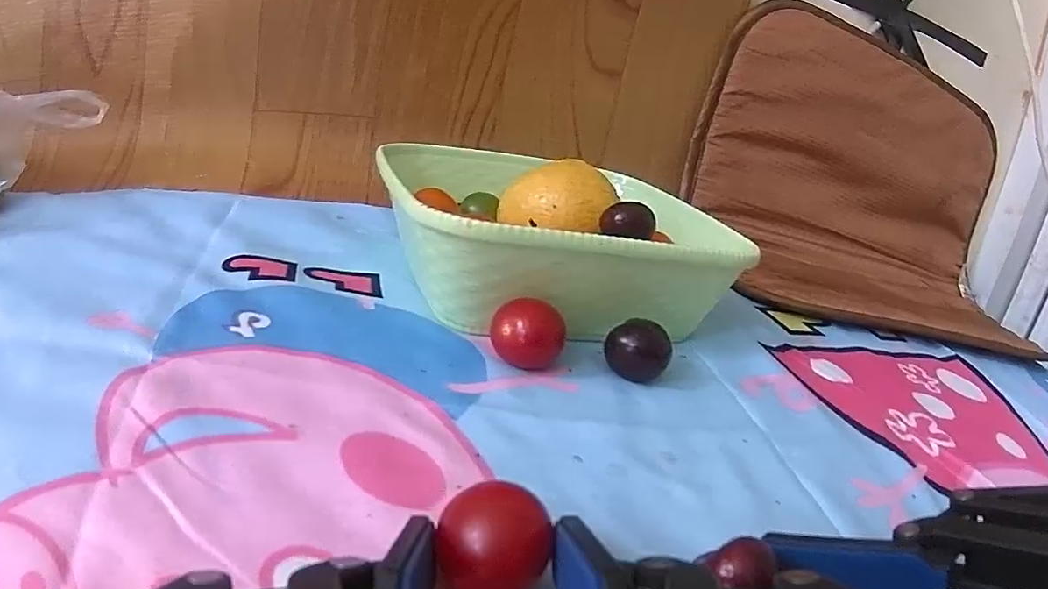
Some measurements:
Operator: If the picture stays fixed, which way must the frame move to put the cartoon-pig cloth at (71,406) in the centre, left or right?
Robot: left
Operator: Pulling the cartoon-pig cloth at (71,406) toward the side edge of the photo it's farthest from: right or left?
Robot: right
